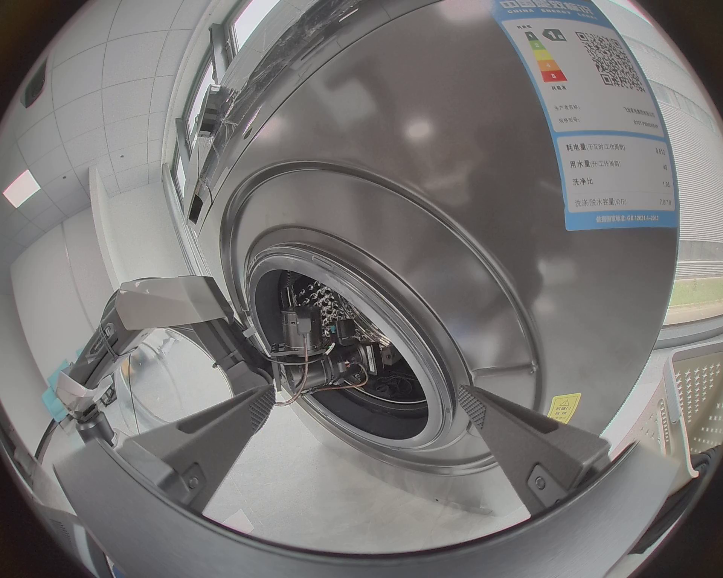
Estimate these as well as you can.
For my depth test, please say which of point column 498, row 215 and point column 312, row 124 is the farther object. Reply in plain English. Comparing point column 498, row 215 with point column 312, row 124, the object at greater depth is point column 312, row 124.
Judge whether point column 345, row 362 lies more than 40 cm away from the camera. Answer yes or no. No
Say which is nearer to the lens: point column 525, row 378 or point column 435, row 433. Reply in plain English. In this photo, of point column 525, row 378 and point column 435, row 433, the one closer to the camera is point column 525, row 378.
Is it more than 5 cm from the camera to point column 501, row 261? Answer yes or no. Yes
Is point column 457, row 193 less than 20 cm from the camera? Answer yes or no. Yes
